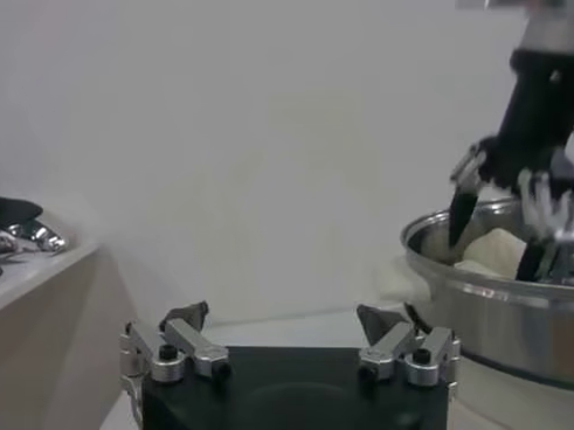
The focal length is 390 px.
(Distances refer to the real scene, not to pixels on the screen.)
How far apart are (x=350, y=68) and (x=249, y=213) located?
0.980ft

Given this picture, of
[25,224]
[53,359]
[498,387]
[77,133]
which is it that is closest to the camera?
[498,387]

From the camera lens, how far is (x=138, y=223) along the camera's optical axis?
0.690 metres

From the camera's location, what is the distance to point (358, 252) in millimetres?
704

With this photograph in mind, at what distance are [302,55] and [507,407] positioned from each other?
21.81 inches

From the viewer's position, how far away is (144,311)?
0.724 meters

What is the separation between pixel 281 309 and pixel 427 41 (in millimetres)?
526

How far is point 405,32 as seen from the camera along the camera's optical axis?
2.075ft

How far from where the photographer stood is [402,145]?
0.668 meters

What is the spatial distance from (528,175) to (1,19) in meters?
0.804

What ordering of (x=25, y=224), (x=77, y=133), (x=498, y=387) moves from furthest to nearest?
(x=77, y=133) > (x=25, y=224) > (x=498, y=387)

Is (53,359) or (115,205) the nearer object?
(115,205)

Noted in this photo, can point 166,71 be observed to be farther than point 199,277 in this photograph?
No

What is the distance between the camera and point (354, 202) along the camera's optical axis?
27.02 inches

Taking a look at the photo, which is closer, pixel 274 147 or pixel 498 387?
pixel 498 387

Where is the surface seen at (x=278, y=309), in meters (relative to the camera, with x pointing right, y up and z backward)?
(-0.017, -0.177, -0.724)

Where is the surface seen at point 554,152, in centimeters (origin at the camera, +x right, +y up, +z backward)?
(20.2, 4.7, -29.8)

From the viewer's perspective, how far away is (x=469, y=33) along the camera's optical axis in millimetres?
632

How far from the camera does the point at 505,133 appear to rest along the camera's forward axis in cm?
32.7

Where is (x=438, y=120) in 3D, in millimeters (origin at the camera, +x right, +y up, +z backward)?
(256, 159, -661)

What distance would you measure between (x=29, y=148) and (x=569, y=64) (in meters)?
0.765

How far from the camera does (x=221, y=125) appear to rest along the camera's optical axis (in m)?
0.659

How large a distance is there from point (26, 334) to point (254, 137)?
0.592 m
